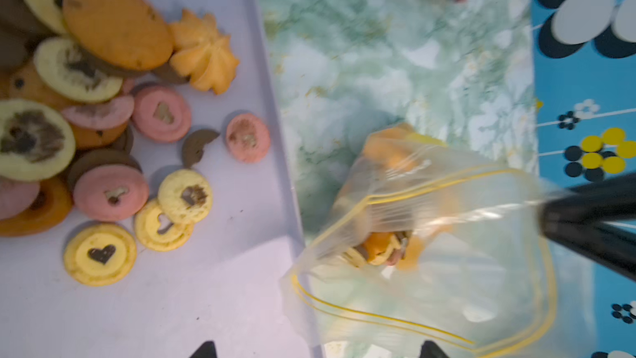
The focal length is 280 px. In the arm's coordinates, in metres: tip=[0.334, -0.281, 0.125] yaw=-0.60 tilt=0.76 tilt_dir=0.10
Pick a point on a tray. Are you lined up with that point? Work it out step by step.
Tray: at (37, 357)
Spot straight below the gripper: (214, 280)
Error right in the image ~ -0.085 m
Error up in the image ~ -0.023 m
Image right, in the arm's axes = (cos(yaw), sin(yaw)) = (cos(-0.60), sin(-0.60)) = (0.825, -0.565)
Image up, in the arm's axes = (-sin(yaw), cos(yaw)) = (0.565, 0.825)
Move = error right * image right + error up * image up = -0.085 * (0.825, -0.565) + (-0.023) * (0.565, 0.825) = (-0.083, 0.029) m
New position = tip + move = (0.334, -0.281) + (-0.083, 0.029) = (0.251, -0.252) m
Distance to move = sqrt((-0.083)**2 + 0.029**2) = 0.088 m
Lined up (within 0.02 m)? 0.088 >= 0.02, so no
